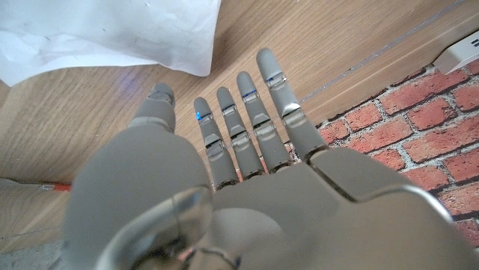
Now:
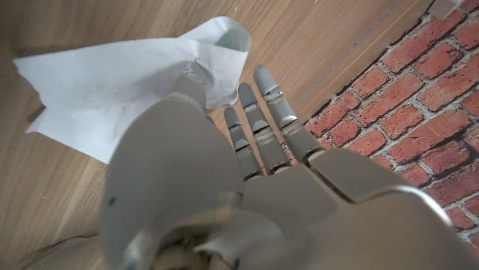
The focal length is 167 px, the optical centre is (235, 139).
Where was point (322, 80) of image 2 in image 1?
[310, 97]
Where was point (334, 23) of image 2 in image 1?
[324, 36]
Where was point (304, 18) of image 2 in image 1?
[286, 15]
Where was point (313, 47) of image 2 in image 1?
[298, 55]
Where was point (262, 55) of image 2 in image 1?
[234, 40]
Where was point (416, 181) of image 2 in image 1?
hidden
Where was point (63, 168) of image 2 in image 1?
out of view
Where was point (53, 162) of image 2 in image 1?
out of view
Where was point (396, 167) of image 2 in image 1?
hidden
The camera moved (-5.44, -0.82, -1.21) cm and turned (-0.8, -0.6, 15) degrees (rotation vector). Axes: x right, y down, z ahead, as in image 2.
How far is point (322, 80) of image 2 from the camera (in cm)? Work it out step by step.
Same point in image 1: (310, 97)
Lens distortion: small, but non-square pixels can throw off triangulation
Depth by eye ≈ 37.9 cm
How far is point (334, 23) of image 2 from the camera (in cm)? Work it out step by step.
Same point in image 1: (324, 36)
Lens distortion: small, but non-square pixels can throw off triangulation
Depth by eye ≈ 23.1 cm
